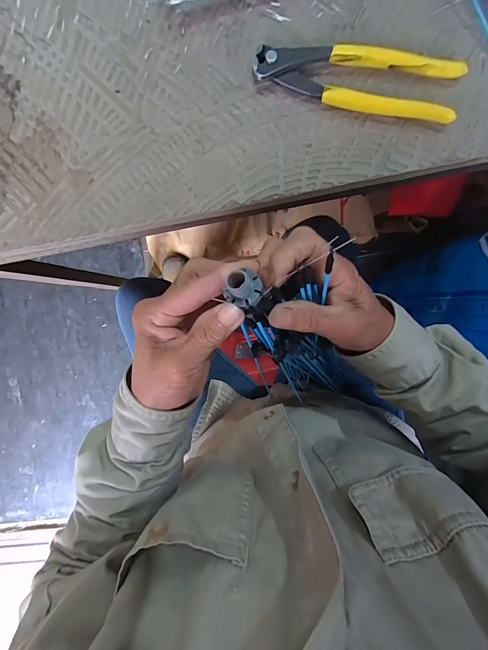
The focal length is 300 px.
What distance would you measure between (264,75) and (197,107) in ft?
0.20

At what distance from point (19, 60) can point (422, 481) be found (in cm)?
48.2

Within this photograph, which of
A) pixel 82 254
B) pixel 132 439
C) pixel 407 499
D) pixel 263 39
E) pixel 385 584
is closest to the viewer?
pixel 385 584

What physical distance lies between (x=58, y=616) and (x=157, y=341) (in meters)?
0.17

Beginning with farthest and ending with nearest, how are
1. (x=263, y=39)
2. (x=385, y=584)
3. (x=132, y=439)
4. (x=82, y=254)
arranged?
(x=82, y=254) > (x=263, y=39) > (x=132, y=439) > (x=385, y=584)

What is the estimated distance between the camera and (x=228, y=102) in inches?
10.50

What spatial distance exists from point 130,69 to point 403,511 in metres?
0.41

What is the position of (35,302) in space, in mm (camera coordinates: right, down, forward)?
(-732, -80, 1064)

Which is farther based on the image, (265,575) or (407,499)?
(407,499)

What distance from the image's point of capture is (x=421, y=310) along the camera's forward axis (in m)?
0.72

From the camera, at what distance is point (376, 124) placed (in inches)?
10.07

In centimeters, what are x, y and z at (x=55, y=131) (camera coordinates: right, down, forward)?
(-17.5, -17.9, 28.1)

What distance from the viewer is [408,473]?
0.21m

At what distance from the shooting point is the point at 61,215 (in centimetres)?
28.5

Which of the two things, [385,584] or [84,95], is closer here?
[385,584]

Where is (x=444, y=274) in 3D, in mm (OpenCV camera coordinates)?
(438, -110, 662)

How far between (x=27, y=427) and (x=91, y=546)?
1.12 meters

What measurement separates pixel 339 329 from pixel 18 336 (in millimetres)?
1241

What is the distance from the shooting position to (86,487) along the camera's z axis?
23.7cm

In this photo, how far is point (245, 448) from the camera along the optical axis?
0.997 feet

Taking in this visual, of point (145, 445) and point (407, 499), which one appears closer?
point (407, 499)

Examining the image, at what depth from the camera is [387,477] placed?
0.693 ft

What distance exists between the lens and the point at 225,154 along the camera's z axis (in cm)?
26.9
